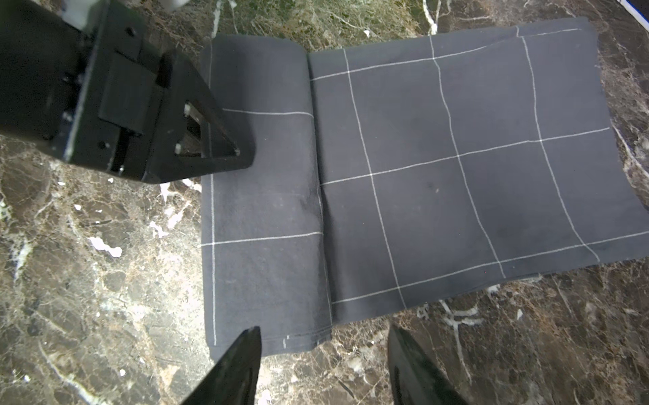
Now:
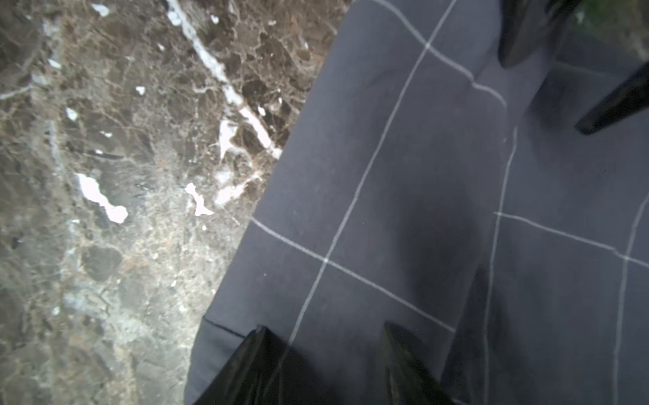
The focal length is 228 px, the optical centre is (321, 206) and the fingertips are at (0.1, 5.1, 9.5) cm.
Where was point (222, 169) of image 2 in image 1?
[167, 207]
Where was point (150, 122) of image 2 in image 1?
[120, 196]
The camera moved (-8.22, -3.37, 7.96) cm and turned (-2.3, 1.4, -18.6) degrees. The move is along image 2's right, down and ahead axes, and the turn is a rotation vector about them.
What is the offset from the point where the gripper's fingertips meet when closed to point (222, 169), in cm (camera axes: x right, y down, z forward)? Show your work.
Same point in image 1: (167, 207)
Lens distortion: small
Corrected for the turn = (167, 207) rotated by (2.3, -1.4, 18.6) degrees = (167, 147)
Shift in x = 167 − 222 = -55 px
Pixels from centre = 167 − 321 = -154 px
Depth = (focal length × move right − pixels from centre × move ahead) ÷ shift = (228 × (-8.22) − (-154) × 7.96) ÷ (-55) = (-1874.16 − (-1225.84)) ÷ (-55) = -648.32 ÷ (-55) = 11.8 cm
Right of the camera = (x − centre x) × depth ÷ focal length = (222 − 321) × 11.8 ÷ 228 = -5.1 cm
Down from the camera = (y − centre y) × depth ÷ focal length = (169 − 206) × 11.8 ÷ 228 = -1.9 cm
From the fingertips = (right, down, depth) − fingertips = (-5.1, -1.9, 11.8) − (0.1, 5.1, 9.5) = (-5.2, -7.0, 2.3) cm
Between the fingers? no
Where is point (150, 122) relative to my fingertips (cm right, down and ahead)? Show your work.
Same point in image 1: (120, 196)
Lens distortion: small
Corrected for the turn = (120, 196) rotated by (2.3, -1.4, 18.6) degrees = (124, 120)
Shift in x = 124 − 150 = -26 px
Pixels from centre = 124 − 321 = -197 px
Depth = (focal length × move right − pixels from centre × move ahead) ÷ shift = (228 × (-8.22) − (-197) × 7.96) ÷ (-26) = (-1874.16 − (-1568.12)) ÷ (-26) = -306.04 ÷ (-26) = 11.8 cm
Right of the camera ≈ -8.9 cm
Down from the camera ≈ -4.1 cm
From the fingertips = (right, down, depth) − fingertips = (-8.9, -4.1, 11.8) − (0.1, 5.1, 9.5) = (-9.0, -9.2, 2.3) cm
Between the fingers? no
